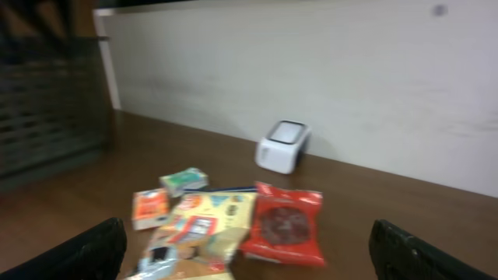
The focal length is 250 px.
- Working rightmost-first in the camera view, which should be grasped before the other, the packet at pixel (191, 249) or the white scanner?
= the white scanner
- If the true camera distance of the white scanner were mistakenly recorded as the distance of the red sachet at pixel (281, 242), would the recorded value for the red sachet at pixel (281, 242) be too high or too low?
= too high
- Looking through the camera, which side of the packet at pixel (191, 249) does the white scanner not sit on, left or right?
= left
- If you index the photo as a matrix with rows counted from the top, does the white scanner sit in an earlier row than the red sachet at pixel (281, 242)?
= yes
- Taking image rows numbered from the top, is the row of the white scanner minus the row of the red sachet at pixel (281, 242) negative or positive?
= negative
